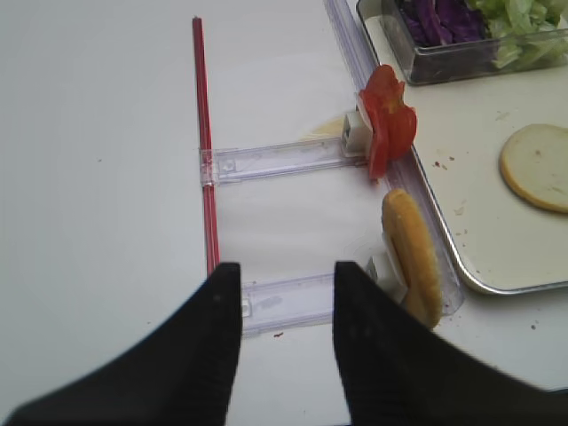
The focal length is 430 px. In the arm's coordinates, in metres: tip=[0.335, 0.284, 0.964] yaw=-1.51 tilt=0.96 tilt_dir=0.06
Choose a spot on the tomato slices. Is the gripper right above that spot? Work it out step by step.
Tomato slices: pixel (388, 129)
Where the gripper would land: (287, 404)
Error right in the image: about 0.089 m
Error up in the image: about 0.204 m
Image right, in the arm's axes = (cos(yaw), sin(yaw)) = (cos(-1.51), sin(-1.51)) = (0.061, -0.998)
Image up, in the arm's axes = (-sin(yaw), cos(yaw)) = (0.998, 0.061)
Move = error right * image right + error up * image up = 0.089 * (0.061, -0.998) + 0.204 * (0.998, 0.061) = (0.209, -0.076) m
Target = tip + move = (0.335, 0.284) + (0.209, -0.076) = (0.544, 0.208) m
Distance to move = sqrt(0.209^2 + (-0.076)^2) = 0.222 m
Lined up (within 0.02 m)? 0.222 >= 0.02, so no
